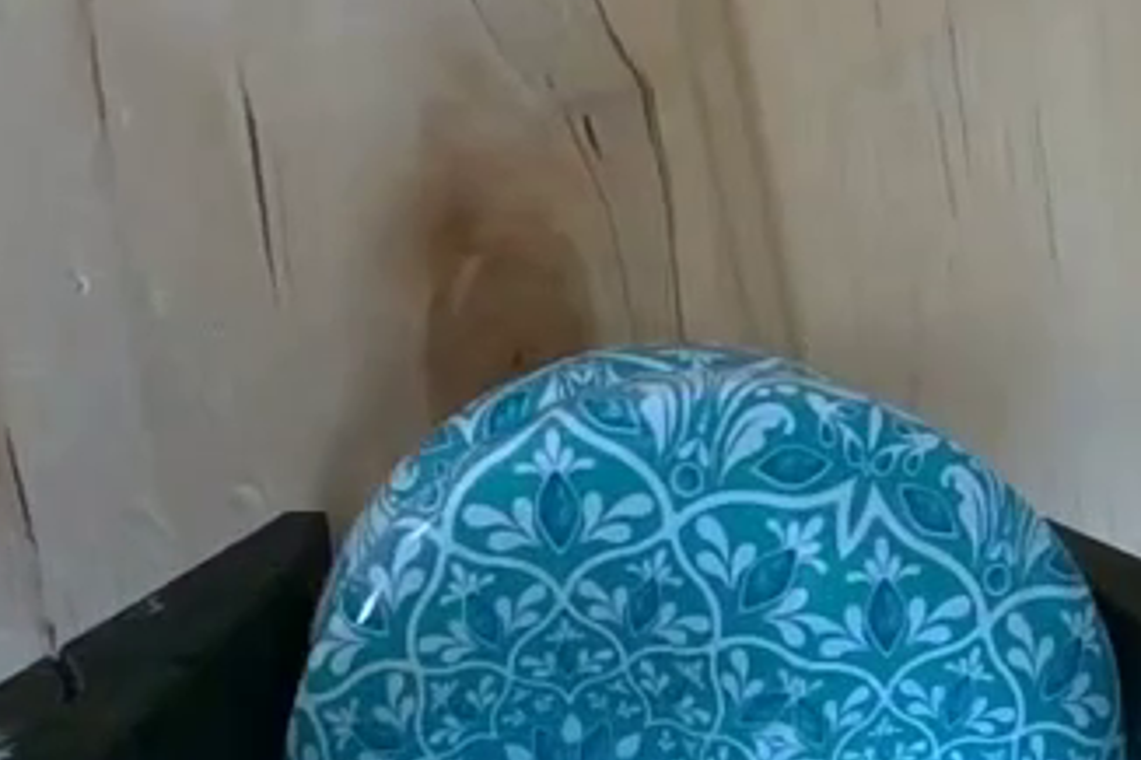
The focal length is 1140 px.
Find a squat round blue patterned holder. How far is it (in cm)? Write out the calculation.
Location: (705, 674)
Edge pixels: (302, 681), (1118, 681)
Apparent span = 1118 - 302 = 816 px
Physical span ≈ 5.5 cm
Depth = focal length · physical span / apparent span = 1140 · 5.5 / 816 = 7.7 cm
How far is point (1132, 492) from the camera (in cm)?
11.8
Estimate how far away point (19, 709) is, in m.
0.07
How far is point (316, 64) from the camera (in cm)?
9.8
